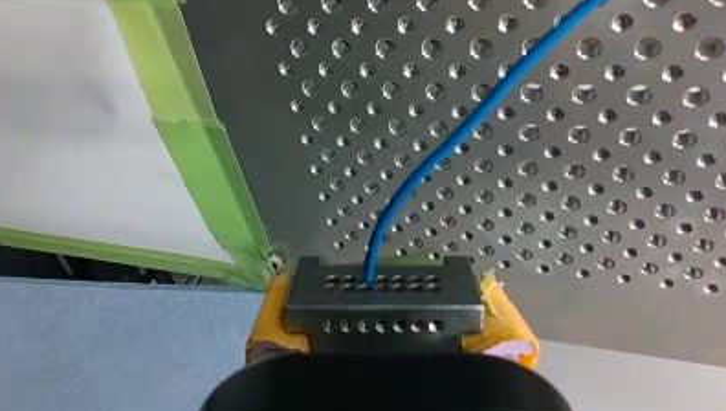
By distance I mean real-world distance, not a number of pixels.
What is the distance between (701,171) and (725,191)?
1.5 centimetres

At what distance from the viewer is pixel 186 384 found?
1.668ft

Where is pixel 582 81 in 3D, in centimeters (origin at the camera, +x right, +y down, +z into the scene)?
(8.9, -5.0, 22.3)

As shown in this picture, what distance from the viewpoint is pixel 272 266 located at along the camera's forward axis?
38.7 centimetres

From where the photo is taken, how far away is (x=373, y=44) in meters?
0.240

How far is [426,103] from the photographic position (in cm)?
25.3

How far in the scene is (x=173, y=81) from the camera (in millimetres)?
292

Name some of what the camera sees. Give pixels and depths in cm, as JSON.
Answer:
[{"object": "perforated table", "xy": [626, 210], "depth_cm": 26.2}]

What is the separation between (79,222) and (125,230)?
42 millimetres

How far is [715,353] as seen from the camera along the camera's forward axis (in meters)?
0.314

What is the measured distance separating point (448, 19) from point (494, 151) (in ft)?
0.223

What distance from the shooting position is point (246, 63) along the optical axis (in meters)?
0.269

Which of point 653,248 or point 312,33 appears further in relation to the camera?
point 653,248

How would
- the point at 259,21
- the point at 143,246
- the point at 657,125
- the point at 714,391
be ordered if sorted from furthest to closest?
the point at 143,246 → the point at 714,391 → the point at 259,21 → the point at 657,125

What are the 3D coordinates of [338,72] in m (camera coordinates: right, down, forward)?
(-0.011, -0.061, 0.255)

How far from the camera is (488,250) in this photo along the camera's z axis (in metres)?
0.313

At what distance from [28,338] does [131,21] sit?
35.8 centimetres

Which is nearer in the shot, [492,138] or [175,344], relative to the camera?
[492,138]
